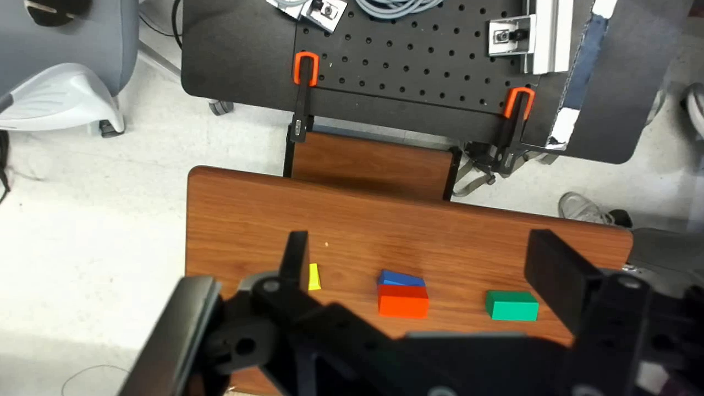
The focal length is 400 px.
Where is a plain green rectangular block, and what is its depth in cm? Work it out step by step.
Pixel: (511, 306)
Endpoints: (485, 305), (538, 307)
Apparent size = √((538 − 485)² + (307 − 305)²) = 53 px
Real size ≈ 6.8 cm
Distance from the camera = focal length × real size ÷ apparent size = 400 × 6.8 ÷ 53 = 51.3 cm
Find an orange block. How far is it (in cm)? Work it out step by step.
Pixel: (403, 301)
Endpoints: (377, 299), (428, 303)
Apparent size = √((428 − 377)² + (303 − 299)²) = 51 px
Real size ≈ 6.7 cm
Distance from the camera = focal length × real size ÷ apparent size = 400 × 6.7 ÷ 51 = 52.5 cm
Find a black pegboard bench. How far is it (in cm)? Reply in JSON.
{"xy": [418, 72], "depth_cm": 49.2}
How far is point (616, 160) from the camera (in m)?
0.52
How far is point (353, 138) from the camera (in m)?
1.17
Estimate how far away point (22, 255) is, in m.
1.43
